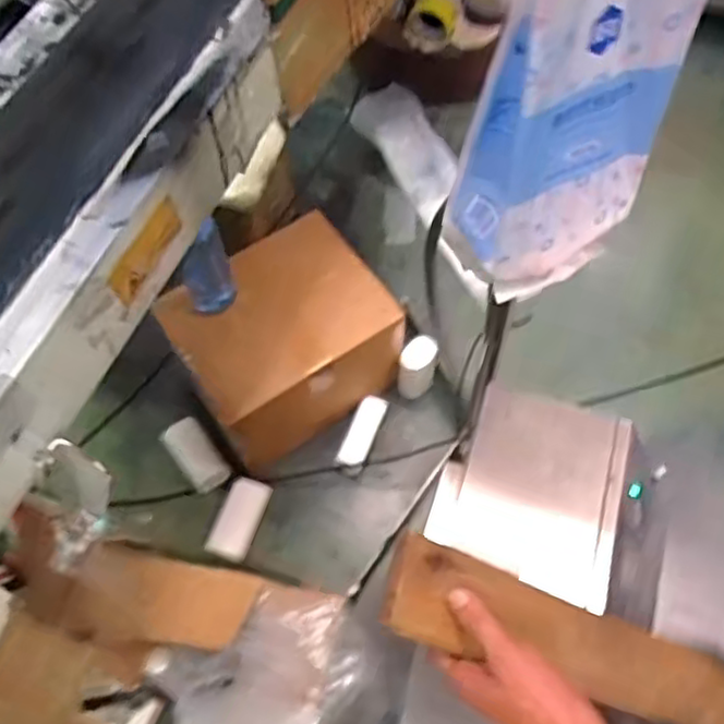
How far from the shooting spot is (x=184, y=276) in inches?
45.44

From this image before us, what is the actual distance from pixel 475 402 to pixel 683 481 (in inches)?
14.67

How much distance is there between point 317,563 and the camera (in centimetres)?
125.6

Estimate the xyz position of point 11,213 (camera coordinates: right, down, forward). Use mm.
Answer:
(-294, -125, 622)

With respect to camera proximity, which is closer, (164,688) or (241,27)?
(241,27)

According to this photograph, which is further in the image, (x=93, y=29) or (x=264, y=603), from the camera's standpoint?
(x=264, y=603)

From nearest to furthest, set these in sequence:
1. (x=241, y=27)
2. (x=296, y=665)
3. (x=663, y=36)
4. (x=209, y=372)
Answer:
(x=663, y=36) < (x=241, y=27) < (x=296, y=665) < (x=209, y=372)

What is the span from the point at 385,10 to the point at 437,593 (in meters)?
0.688

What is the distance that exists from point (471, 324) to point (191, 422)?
0.535m

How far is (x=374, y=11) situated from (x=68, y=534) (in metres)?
0.672

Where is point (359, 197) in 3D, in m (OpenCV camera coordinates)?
(-0.006, -0.365, 1.648)

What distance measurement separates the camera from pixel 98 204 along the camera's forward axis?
2.014ft

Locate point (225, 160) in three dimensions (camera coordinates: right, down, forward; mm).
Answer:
(-134, -197, 725)

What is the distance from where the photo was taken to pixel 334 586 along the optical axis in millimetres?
1253

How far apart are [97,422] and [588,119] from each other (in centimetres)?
112.4

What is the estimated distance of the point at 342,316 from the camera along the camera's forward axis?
1238mm

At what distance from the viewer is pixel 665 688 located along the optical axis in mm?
705

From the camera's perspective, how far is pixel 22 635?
0.640 metres

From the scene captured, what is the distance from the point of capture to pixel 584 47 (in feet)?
1.568

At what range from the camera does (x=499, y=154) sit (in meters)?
0.564

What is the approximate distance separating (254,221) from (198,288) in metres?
0.374

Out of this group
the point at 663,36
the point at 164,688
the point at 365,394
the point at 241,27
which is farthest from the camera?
the point at 365,394

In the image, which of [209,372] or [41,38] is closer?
[41,38]
